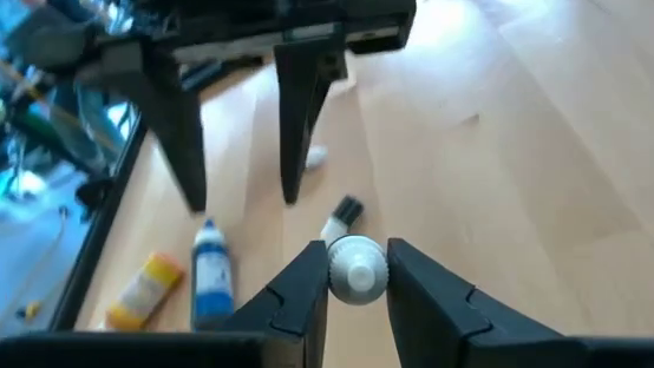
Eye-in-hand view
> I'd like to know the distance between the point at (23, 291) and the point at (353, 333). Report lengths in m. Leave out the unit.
3.187
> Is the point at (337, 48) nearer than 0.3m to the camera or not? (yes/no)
yes
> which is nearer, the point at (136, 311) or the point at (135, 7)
point at (135, 7)
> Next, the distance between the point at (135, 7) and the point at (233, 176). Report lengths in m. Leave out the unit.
0.278
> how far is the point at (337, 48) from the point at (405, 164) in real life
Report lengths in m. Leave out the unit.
0.171
